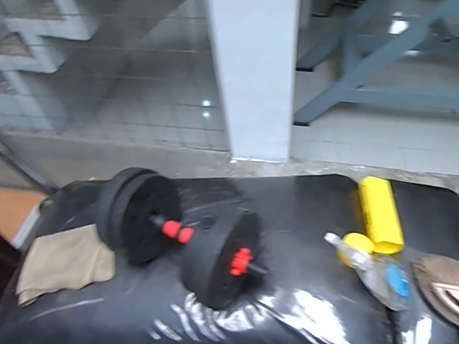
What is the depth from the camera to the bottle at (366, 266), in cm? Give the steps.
Edge pixels: (331, 233), (399, 311)
Real span across the view ≈ 20.7 cm
Span in pixels = √((399 - 331)² + (311 - 233)²) = 103 px
Focal length ≈ 340 px
Depth = focal length · real span / span in pixels = 340 · 20.7 / 103 = 68.3 cm
